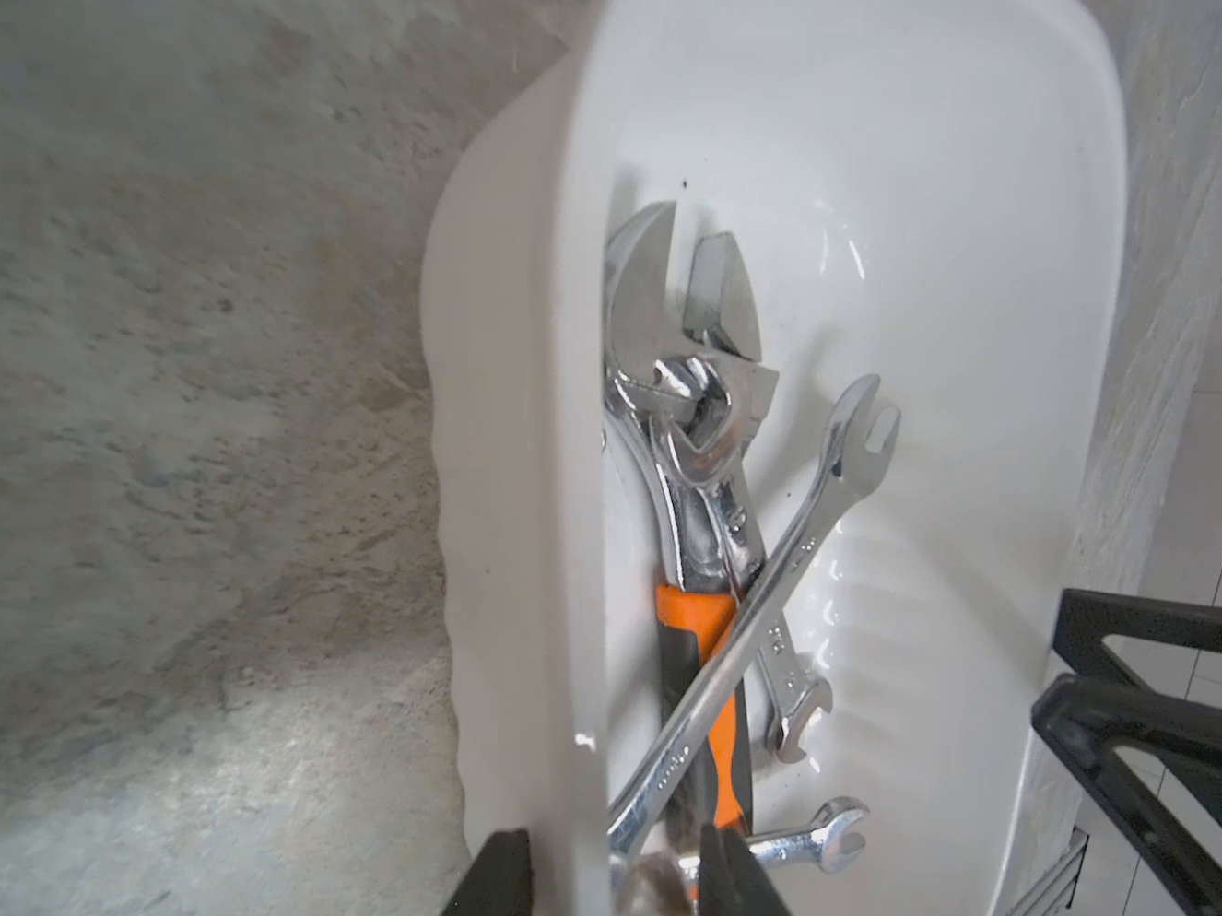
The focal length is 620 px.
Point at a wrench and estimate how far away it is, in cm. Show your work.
Pixel: (863, 435)
Opposite edges: (625, 858), (874, 415)
Apparent size = √((874 − 625)² + (858 − 415)²) = 508 px
Physical size ≈ 12.6 cm
Distance = focal length × physical size ÷ apparent size = 620 × 12.6 ÷ 508 = 15.4 cm
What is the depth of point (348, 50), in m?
0.098
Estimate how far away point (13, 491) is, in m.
0.084
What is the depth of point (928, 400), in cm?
17.5
